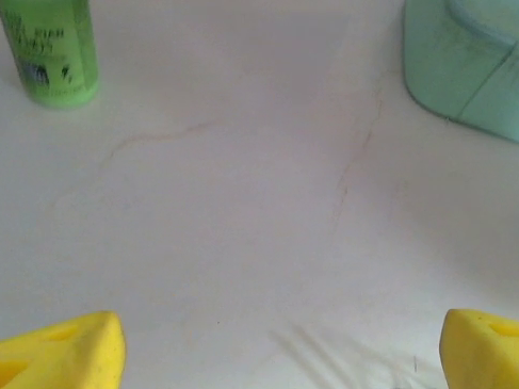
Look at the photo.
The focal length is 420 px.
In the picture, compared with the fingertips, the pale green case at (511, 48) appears higher.
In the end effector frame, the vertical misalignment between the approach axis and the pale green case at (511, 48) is 2.3 centimetres up.
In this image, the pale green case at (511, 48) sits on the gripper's right.
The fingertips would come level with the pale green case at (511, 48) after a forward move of 25.5 centimetres.
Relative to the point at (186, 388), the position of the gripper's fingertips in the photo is higher.
